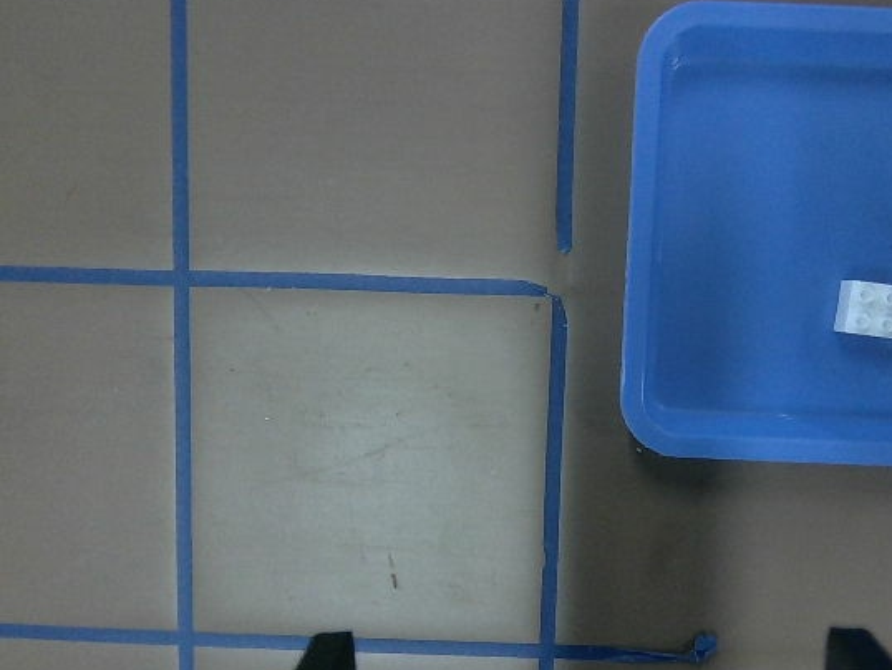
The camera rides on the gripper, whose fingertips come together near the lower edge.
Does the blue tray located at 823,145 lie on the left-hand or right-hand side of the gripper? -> Right.
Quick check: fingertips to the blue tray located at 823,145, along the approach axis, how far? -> ~33.0 cm.
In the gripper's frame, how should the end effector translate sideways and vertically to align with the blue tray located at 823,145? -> 16.5 cm to the right / 15.8 cm up.
